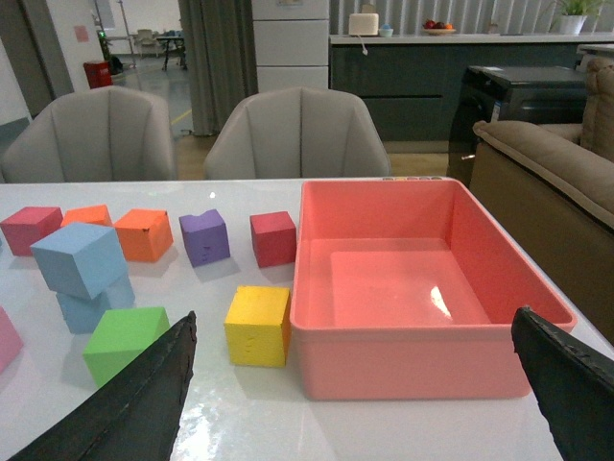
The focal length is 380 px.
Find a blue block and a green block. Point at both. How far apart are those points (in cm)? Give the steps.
Blue block: at (80, 258), depth ≈ 40.3 cm
Green block: at (125, 331), depth ≈ 37.8 cm
Offset across the image ≈ 9.3 cm
Depth offset = 40.3 − 37.8 = 2.5 cm
Distance = √(offset across the image² + depth offset²) = √(9.3² + 2.5²) = 9.6 cm
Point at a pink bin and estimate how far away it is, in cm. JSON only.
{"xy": [413, 283], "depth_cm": 54.3}
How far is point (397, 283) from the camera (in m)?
0.544
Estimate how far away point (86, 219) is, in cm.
59.0
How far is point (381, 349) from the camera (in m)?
0.336
